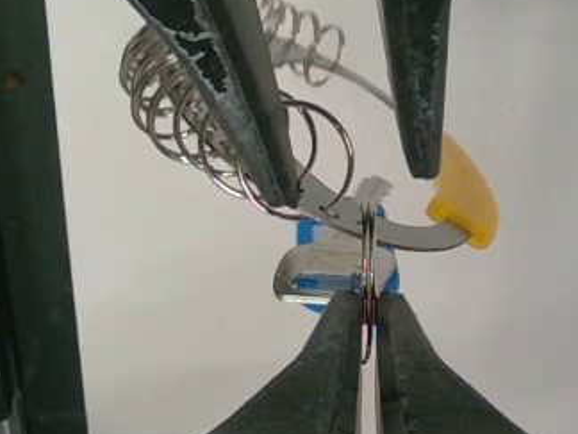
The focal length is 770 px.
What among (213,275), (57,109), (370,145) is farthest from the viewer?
(213,275)

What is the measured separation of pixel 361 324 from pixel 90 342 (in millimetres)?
321

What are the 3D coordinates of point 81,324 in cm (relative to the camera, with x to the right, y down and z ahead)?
(-10.6, 5.6, 41.3)

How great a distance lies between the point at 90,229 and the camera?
1.272 feet

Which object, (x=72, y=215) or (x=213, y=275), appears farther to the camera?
(x=213, y=275)

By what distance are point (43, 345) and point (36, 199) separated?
8.8 cm

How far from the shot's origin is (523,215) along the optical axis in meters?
0.413

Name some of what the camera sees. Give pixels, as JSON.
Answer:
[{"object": "keyring", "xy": [368, 261]}]

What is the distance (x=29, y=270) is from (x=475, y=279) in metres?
0.238

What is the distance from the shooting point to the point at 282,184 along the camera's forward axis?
0.132 meters

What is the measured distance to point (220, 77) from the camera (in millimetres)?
112

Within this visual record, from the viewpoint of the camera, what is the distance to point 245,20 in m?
0.115

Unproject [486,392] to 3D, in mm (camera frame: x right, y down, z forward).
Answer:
(125, 110, 472)

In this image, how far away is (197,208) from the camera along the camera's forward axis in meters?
0.389

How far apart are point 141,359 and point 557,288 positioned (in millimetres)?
241

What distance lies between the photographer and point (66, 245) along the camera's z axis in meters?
0.399

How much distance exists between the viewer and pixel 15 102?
0.362 m
